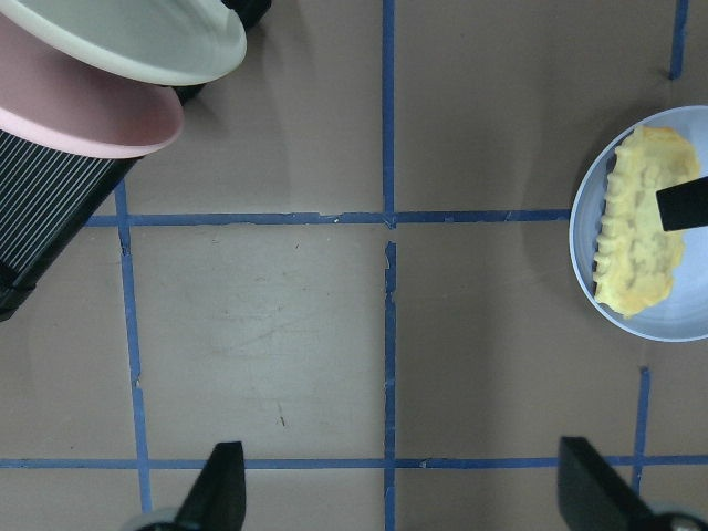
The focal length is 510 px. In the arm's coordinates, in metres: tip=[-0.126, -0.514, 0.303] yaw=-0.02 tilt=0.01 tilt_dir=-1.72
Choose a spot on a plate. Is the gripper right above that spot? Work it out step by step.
Plate: at (175, 32)
Where the gripper would land: (373, 286)
Gap right in the picture ~ -0.143 m
Gap up in the picture ~ 0.202 m
Picture right, in the arm's axes = (cos(yaw), sin(yaw)) = (cos(-0.02), sin(-0.02)) = (1.000, -0.020)
Picture up, in the arm's axes = (-sin(yaw), cos(yaw)) = (0.020, 1.000)
Move = gap right * picture right + gap up * picture up = -0.143 * (1.000, -0.020) + 0.202 * (0.020, 1.000) = (-0.139, 0.205) m
New position = tip + move = (-0.126, -0.514) + (-0.139, 0.205) = (-0.265, -0.309) m
Length of the move = sqrt((-0.139)**2 + 0.205**2) = 0.248 m
Lined up (within 0.02 m)? 0.248 >= 0.02, so no
